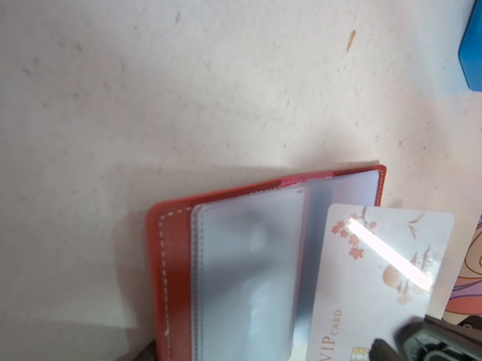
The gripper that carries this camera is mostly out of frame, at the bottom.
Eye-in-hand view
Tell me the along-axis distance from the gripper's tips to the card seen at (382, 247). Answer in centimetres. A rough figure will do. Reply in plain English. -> Only counting the approach direction, the card seen at (382, 247) is forward of the fingertip plane by 3 centimetres.
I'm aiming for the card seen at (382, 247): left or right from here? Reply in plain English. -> Relative to the gripper, the card seen at (382, 247) is on the right.
